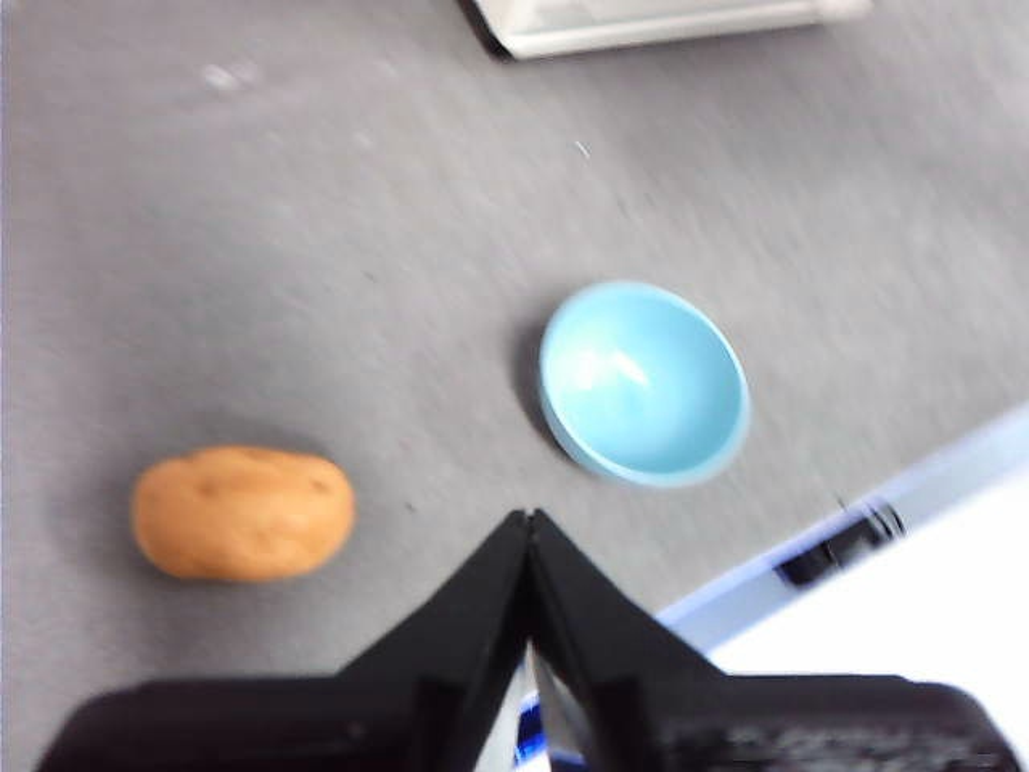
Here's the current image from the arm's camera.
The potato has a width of 2.3 inches.
